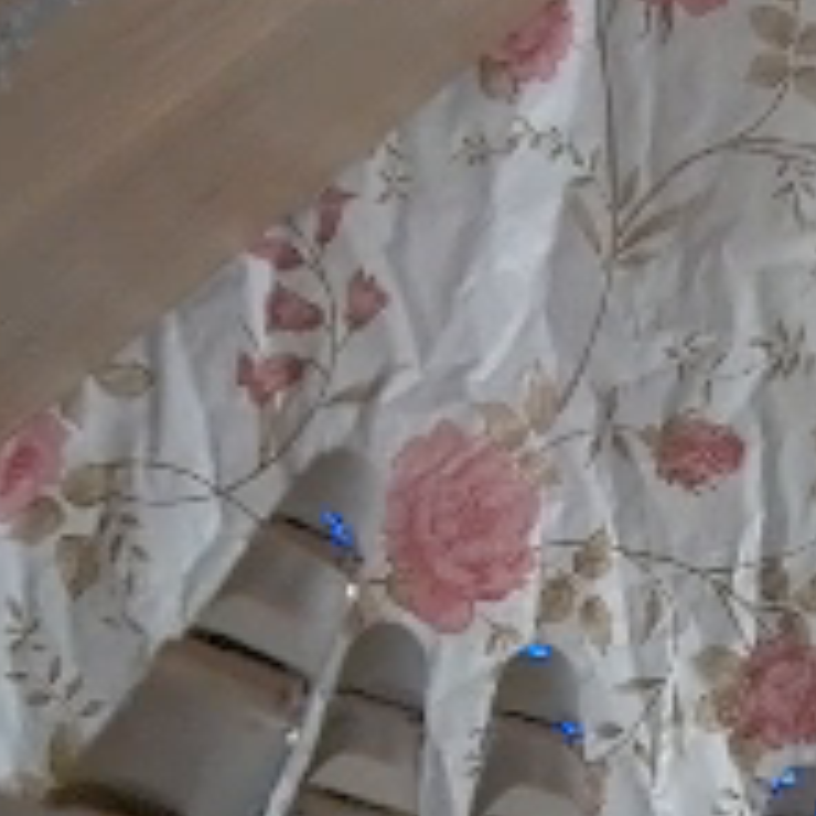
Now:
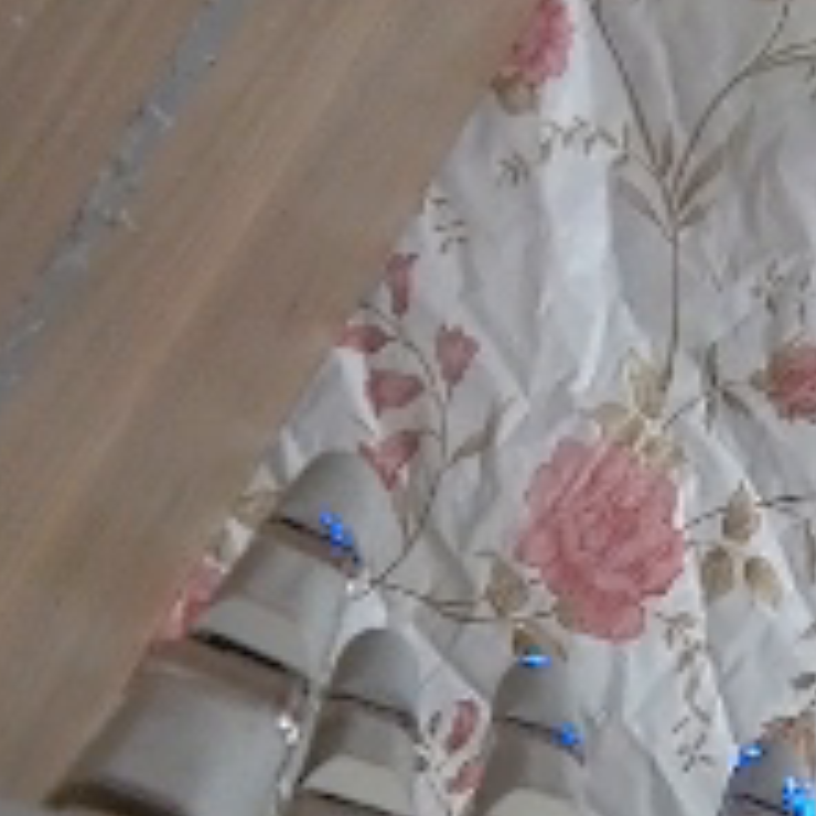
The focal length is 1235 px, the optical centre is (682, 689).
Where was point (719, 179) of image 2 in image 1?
[667, 235]
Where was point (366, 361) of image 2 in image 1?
[274, 275]
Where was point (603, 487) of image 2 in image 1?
[470, 480]
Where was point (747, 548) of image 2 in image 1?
[591, 587]
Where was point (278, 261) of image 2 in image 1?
[191, 158]
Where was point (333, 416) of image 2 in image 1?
[225, 316]
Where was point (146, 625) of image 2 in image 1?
out of view
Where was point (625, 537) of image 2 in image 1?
[476, 535]
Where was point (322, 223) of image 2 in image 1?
[251, 137]
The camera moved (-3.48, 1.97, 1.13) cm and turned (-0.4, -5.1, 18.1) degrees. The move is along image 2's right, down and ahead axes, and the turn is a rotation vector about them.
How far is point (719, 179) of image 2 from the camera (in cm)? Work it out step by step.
In image 1: (667, 235)
Lens distortion: small, but non-square pixels can throw off triangulation
Depth by eye: about 56.5 cm
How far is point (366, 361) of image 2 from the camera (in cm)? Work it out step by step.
In image 1: (274, 275)
Lens distortion: small, but non-square pixels can throw off triangulation
Depth by eye: about 54.3 cm
